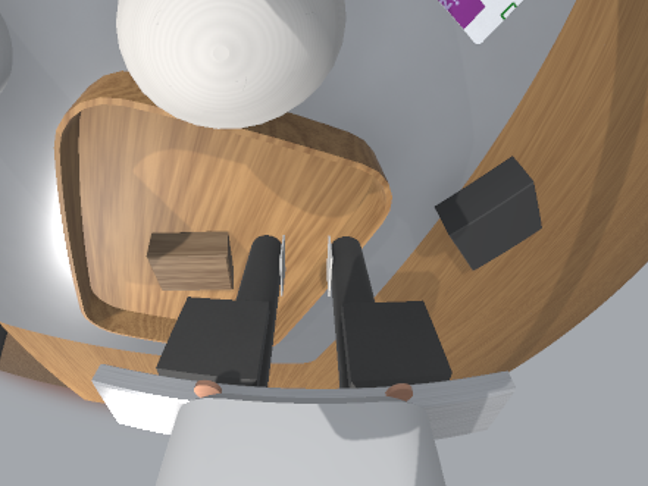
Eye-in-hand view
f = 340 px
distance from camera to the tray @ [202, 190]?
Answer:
16.5 centimetres
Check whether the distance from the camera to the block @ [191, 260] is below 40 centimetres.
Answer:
yes
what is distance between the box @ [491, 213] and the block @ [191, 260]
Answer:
17.5 centimetres
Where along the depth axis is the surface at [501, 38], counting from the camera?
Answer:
12.6 centimetres
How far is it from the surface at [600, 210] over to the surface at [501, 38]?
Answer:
25.5 centimetres
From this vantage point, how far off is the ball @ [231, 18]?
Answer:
5.4 centimetres
